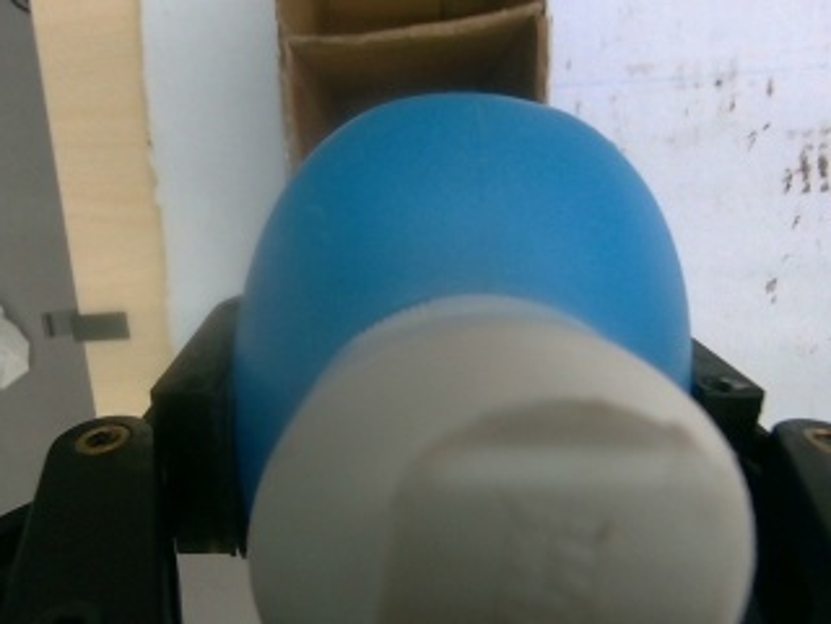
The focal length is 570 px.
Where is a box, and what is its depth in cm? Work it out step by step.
Position in the image: (372, 50)
Endpoints: (281, 83), (546, 83)
Apparent span = 546 - 281 = 265 px
True span ≈ 9.9 cm
Depth = focal length · true span / apparent span = 570 · 9.9 / 265 = 21.3 cm
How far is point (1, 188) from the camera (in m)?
1.080
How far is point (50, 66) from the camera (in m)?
0.399
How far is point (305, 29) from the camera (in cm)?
24.5
